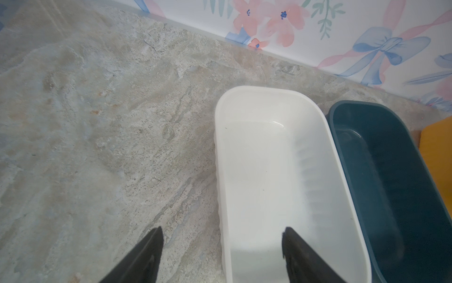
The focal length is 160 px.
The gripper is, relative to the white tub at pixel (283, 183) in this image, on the left.
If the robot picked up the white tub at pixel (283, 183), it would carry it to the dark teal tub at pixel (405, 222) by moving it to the right in the frame.
